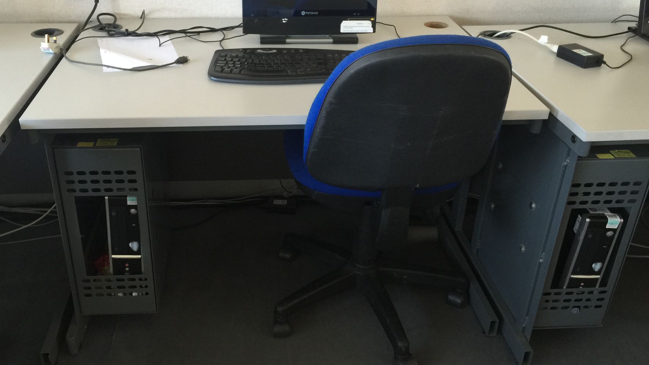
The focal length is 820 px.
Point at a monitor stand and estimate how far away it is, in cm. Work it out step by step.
Pixel: (309, 39)
Opposite edges: (260, 39), (358, 39)
Size in the image = 358 - 260 = 98 px
Actual size ≈ 28.6 cm
Distance from the camera = focal length · actual size / size in the image = 820 · 28.6 / 98 = 239.3 cm
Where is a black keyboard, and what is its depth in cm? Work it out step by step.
Pixel: (274, 64)
Opposite edges: (209, 69), (351, 51)
Size in the image = √((351 - 209)² + (69 - 51)²) = 143 px
Actual size ≈ 37.3 cm
Distance from the camera = focal length · actual size / size in the image = 820 · 37.3 / 143 = 213.9 cm
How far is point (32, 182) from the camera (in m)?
2.799
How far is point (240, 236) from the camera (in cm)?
270.6
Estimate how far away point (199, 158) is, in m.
2.815
